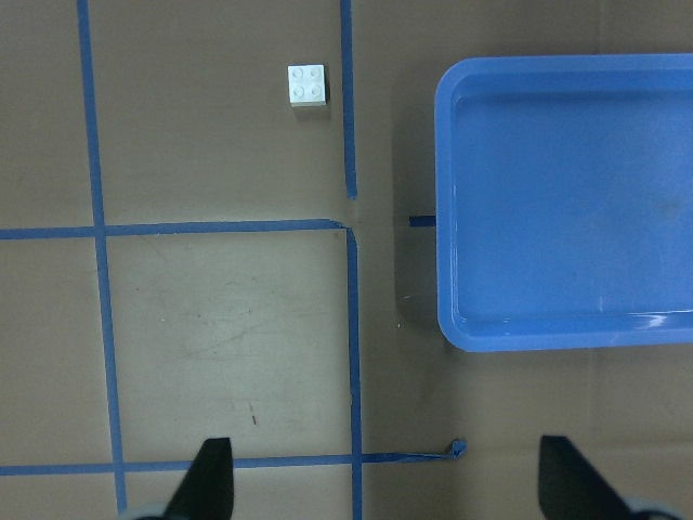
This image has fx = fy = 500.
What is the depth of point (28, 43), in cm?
46.0
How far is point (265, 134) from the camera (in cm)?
47.5
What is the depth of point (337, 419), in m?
0.509
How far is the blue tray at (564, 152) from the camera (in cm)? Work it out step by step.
True size: about 26.4 cm
Edge pixels: (563, 57), (567, 347)
Size in pixels = sqrt((567 - 563)^2 + (347 - 57)^2) = 290 px
Distance from the camera = focal length * true size / size in pixels = 500 * 26.4 / 290 = 45.5 cm
